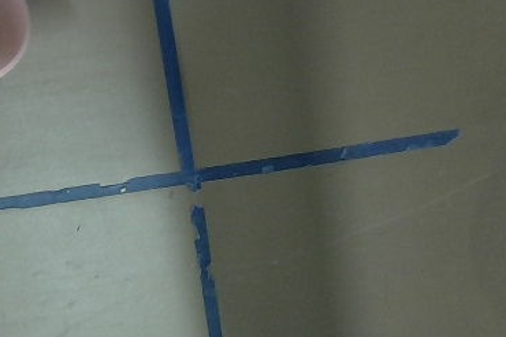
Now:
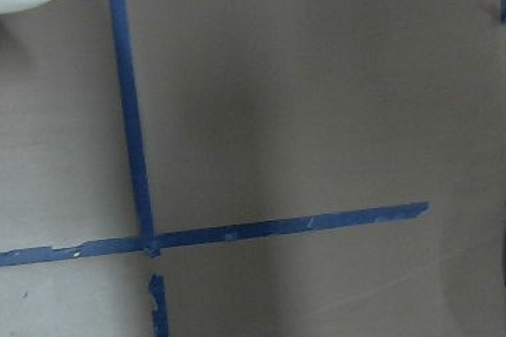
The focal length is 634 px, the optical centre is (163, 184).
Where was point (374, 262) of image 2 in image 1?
[404, 188]
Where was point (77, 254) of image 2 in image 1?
[123, 189]
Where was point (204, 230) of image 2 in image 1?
[242, 164]
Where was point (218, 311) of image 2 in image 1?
[256, 238]
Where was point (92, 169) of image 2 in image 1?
[134, 110]
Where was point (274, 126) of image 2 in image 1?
[308, 62]
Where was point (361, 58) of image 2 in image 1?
out of view
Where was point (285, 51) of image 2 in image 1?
out of view
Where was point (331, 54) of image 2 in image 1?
out of view
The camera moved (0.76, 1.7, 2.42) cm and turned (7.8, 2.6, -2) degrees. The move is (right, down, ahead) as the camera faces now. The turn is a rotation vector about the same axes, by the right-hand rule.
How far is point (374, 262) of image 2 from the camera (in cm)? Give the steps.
Match in image 1: (404, 188)
Lens distortion: small
Without the rotation = (404, 188) rotated by (-7.8, -2.6, 2) degrees = (372, 282)
Parallax in y = 282 - 262 = 20 px
Pixels from centre = 282 - 184 = 98 px
Depth = (focal length * move down - pixels from centre * move ahead) / parallax = (634 * 1.7 - 98 * 2.42) / 20 = (1077.8 - 237.16) / 20 = 840.64 / 20 = 42.0 cm
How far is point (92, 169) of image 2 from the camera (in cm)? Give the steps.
Match in image 1: (134, 110)
Lens distortion: small
Without the rotation = (134, 110) rotated by (-7.8, -2.6, 2) degrees = (106, 195)
Parallax in y = 195 - 169 = 26 px
Pixels from centre = 195 - 184 = 11 px
Depth = (focal length * move down - pixels from centre * move ahead) / parallax = (634 * 1.7 - 11 * 2.42) / 26 = (1077.8 - 26.62) / 26 = 1051.18 / 26 = 40.4 cm
